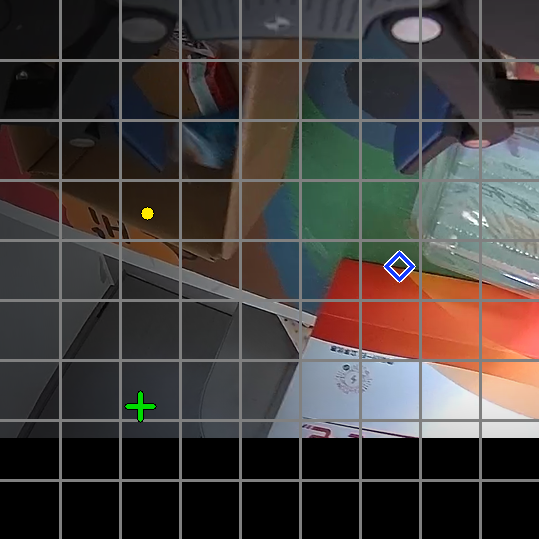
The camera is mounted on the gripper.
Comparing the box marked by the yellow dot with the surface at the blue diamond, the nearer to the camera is the box marked by the yellow dot.
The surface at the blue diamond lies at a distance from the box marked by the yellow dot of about 8.1 in.
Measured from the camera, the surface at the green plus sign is 69.8 in away.
